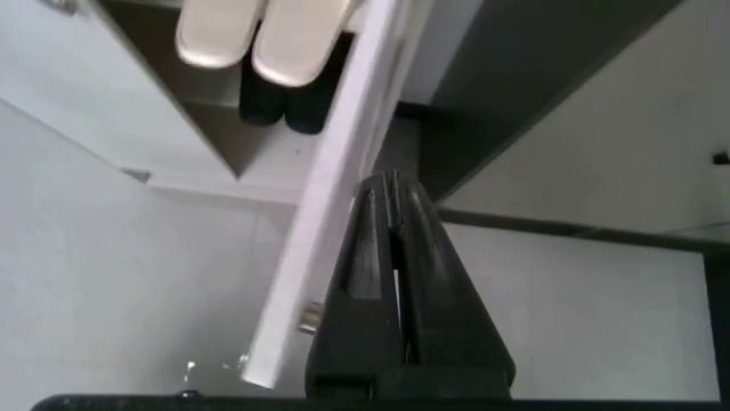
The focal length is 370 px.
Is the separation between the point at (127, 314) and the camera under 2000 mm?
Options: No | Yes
Yes

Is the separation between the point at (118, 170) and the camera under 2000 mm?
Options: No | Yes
Yes

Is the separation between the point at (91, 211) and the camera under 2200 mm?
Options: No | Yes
Yes

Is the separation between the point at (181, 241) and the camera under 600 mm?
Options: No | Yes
No

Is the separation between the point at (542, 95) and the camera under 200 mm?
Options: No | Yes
No

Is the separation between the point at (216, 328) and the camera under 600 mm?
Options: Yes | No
No

